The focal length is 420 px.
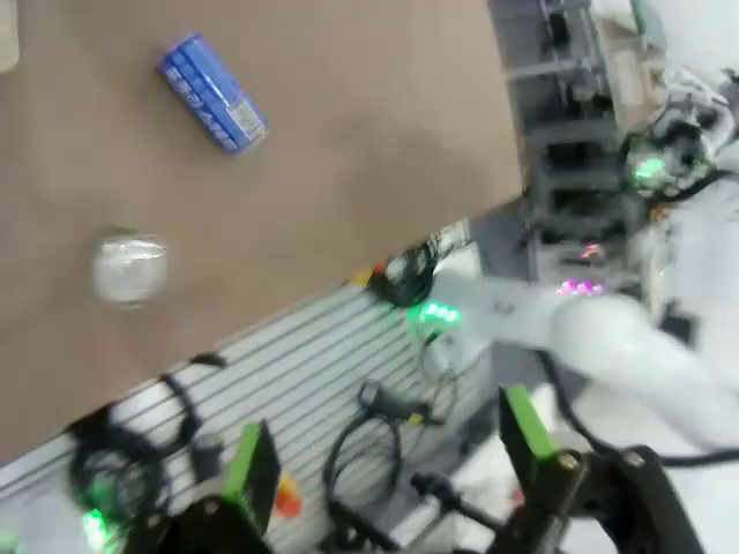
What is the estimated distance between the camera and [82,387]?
0.341 meters

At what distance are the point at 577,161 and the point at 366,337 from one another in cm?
241.9

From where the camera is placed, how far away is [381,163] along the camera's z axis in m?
0.556

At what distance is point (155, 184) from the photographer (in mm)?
371

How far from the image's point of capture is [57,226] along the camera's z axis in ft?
1.020

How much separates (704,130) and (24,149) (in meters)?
0.847

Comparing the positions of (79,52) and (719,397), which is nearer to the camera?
(79,52)

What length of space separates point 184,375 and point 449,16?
718mm

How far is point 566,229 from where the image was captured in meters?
2.472

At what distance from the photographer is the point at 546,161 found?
8.510ft

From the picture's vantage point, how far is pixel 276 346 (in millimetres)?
641

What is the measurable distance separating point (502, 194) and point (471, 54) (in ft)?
0.875

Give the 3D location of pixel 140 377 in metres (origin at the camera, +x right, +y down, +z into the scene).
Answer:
(-0.239, 0.098, 0.383)

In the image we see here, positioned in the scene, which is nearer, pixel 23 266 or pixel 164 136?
pixel 23 266

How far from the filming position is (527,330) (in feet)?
2.178

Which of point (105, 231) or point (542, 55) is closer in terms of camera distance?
point (105, 231)

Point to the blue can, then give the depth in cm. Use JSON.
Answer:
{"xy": [210, 94], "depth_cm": 34.9}

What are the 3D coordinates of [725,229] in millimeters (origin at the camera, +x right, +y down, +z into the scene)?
(2323, -357, 2017)
